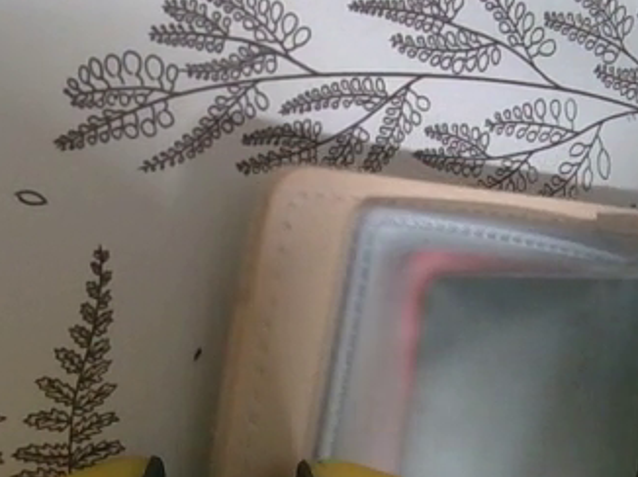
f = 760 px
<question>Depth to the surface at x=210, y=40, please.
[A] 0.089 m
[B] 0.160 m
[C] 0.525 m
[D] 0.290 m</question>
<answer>A</answer>
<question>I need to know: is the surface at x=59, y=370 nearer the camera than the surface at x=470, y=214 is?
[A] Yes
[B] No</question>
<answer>A</answer>
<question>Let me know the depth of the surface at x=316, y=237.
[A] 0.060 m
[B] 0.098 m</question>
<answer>B</answer>
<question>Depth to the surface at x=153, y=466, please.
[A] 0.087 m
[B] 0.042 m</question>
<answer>A</answer>
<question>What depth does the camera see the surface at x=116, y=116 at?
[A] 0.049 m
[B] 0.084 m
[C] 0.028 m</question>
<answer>B</answer>
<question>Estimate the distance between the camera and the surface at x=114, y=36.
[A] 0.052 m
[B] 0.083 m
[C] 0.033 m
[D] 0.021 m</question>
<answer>B</answer>
